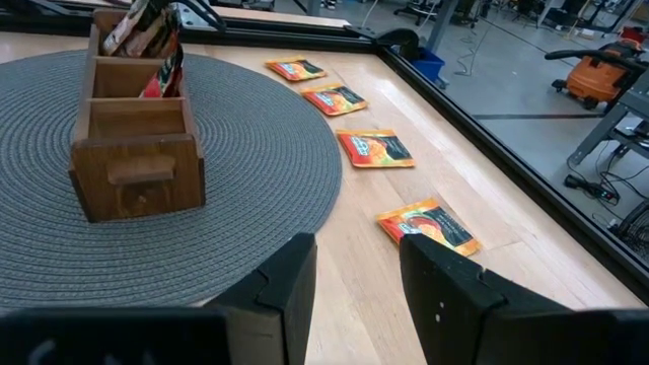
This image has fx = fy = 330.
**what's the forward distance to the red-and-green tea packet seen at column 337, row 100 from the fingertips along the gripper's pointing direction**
Roughly 34.4 cm

